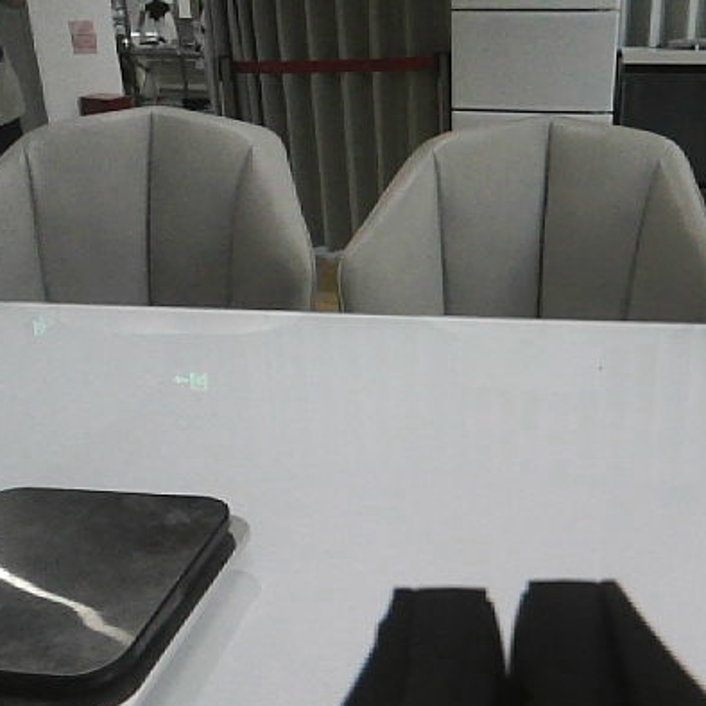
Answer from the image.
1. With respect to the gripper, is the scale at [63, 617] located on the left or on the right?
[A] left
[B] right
A
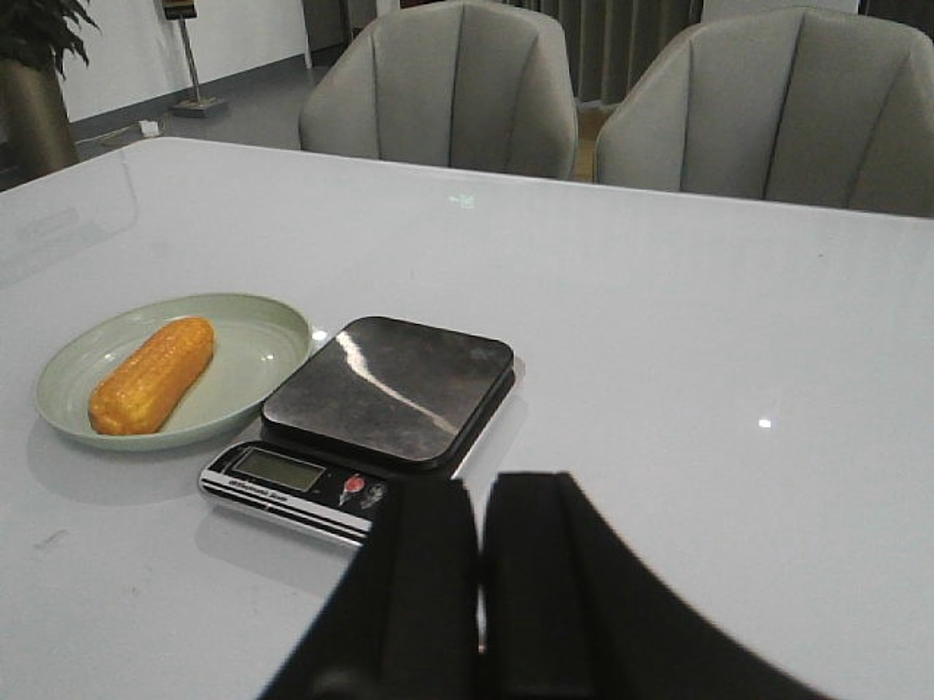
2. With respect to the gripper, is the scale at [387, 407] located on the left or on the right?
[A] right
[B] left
B
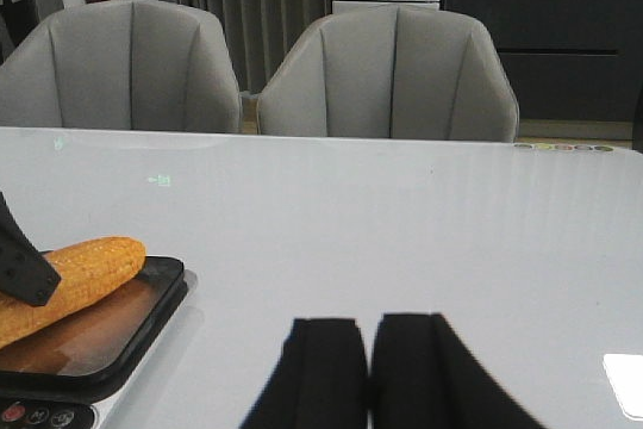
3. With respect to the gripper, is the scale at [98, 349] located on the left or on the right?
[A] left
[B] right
A
